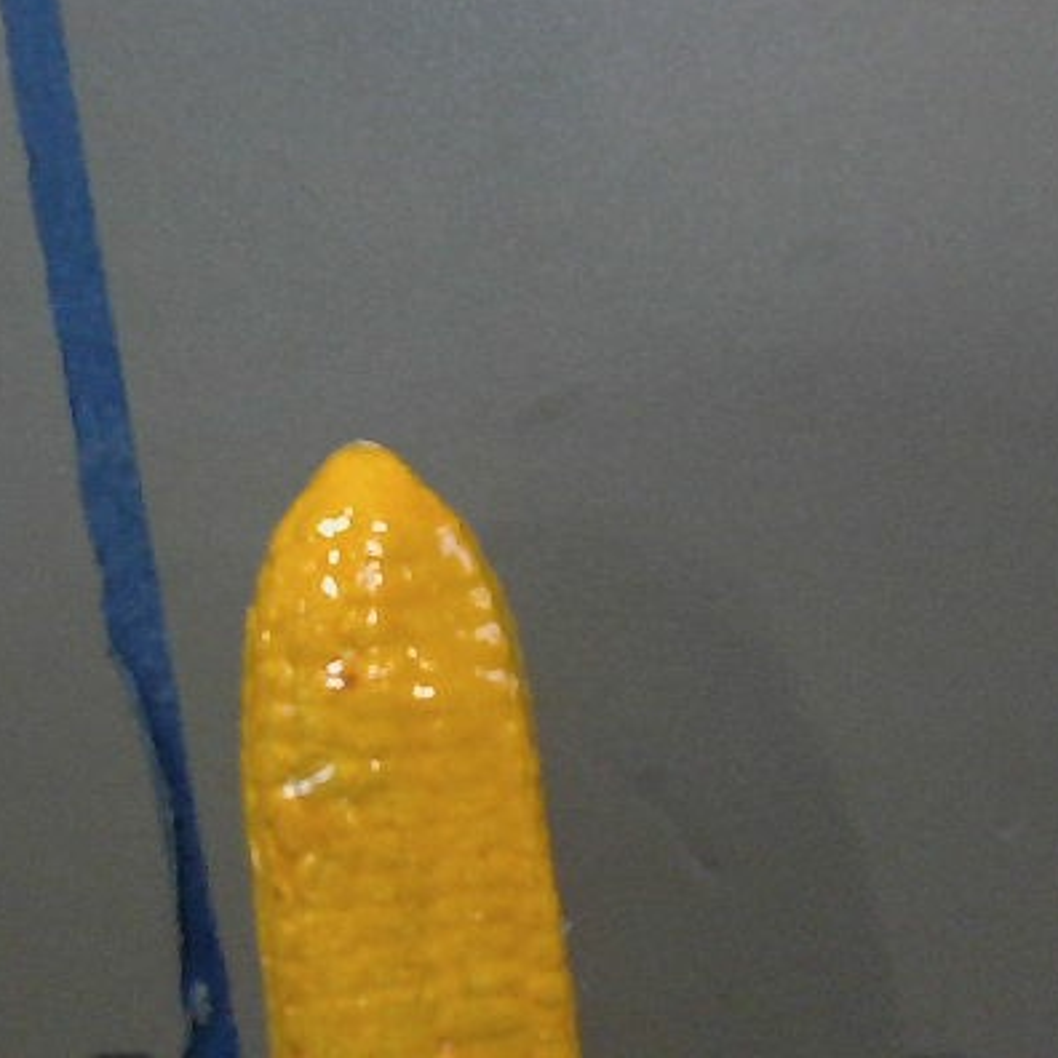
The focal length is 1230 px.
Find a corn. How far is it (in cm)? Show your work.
Position in the image: (396, 824)
Edges: (243, 775), (532, 742)
Size in the image = √((532 - 243)² + (775 - 742)²) = 291 px
Actual size ≈ 3.5 cm
Depth = focal length × actual size / size in the image = 1230 × 3.5 / 291 = 14.8 cm
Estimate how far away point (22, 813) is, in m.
0.197
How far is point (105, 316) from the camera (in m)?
0.200
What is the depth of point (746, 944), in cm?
18.7
